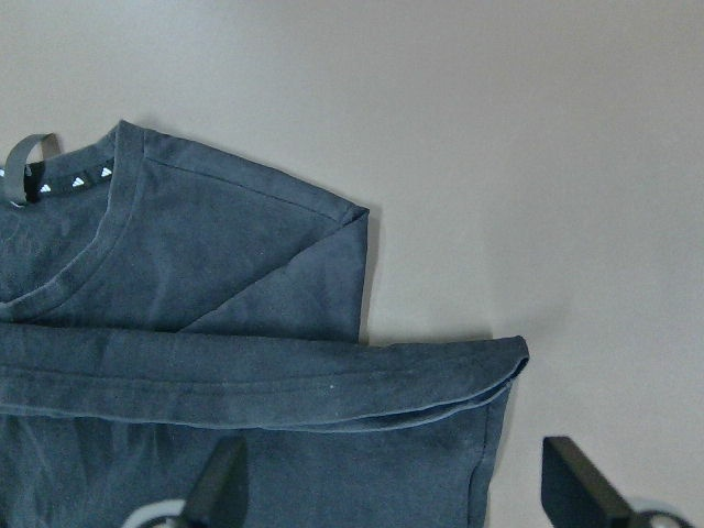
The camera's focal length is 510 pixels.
- How far away from the viewer does point column 514, row 139 sit, in meters? Round it. Return JSON.
- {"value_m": 0.28}
- I'd like the distance from the camera to the collar at column 67, row 186. In meters, please. Round it. Return JSON.
- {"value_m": 0.31}
- I need to know: is point column 553, row 120 over 0.1 meters from the camera? Return JSON.
- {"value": true}
- depth of point column 237, row 112
In meters, please. Round it. Return JSON.
- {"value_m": 0.32}
- Could you estimate how far point column 656, row 36 is from the camera, in meters? Round it. Return JSON.
- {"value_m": 0.27}
